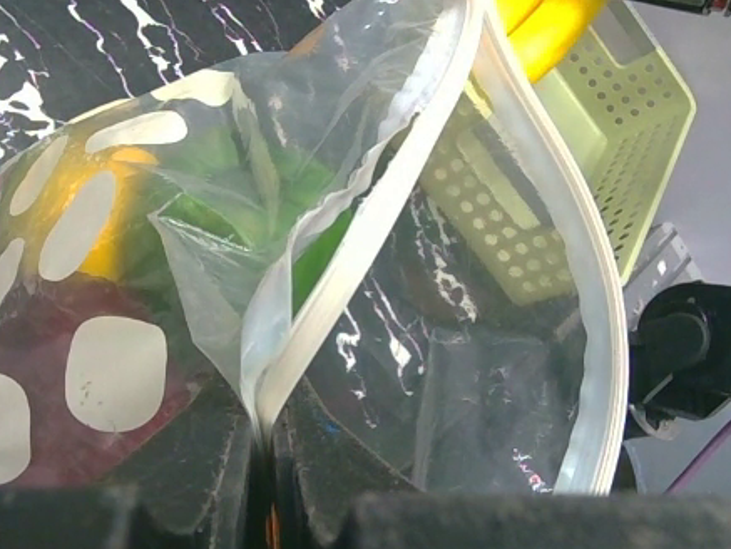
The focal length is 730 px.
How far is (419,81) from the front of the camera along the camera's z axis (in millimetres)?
163

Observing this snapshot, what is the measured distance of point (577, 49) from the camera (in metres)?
0.692

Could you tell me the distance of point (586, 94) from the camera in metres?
0.712

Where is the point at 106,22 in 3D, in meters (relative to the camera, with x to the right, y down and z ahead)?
(-0.144, -0.140, 0.388)

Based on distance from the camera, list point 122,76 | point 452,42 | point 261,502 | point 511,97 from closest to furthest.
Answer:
point 261,502 < point 452,42 < point 511,97 < point 122,76

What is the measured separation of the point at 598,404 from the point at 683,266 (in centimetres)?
59.7

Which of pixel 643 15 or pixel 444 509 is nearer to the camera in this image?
pixel 444 509

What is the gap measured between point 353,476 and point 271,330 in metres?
0.037

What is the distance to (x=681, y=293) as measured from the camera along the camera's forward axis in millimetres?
470

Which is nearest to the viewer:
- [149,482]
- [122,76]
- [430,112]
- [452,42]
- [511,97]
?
[149,482]

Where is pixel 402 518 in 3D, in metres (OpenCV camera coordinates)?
(0.002, 0.011, 0.033)

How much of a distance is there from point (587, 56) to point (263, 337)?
0.654 meters

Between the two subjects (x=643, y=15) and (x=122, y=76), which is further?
(x=643, y=15)

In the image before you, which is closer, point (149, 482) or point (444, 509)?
point (444, 509)

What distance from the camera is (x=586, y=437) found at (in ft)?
0.668

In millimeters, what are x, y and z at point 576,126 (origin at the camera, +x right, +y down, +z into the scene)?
(191, -136, 696)

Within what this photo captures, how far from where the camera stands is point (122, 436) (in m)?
0.148

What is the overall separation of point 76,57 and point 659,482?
52.6 centimetres

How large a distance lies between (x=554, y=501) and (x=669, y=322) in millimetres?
462

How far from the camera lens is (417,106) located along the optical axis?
0.153m

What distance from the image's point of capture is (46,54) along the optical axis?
1.169ft

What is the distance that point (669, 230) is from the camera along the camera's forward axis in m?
0.752

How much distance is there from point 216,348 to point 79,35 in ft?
1.016
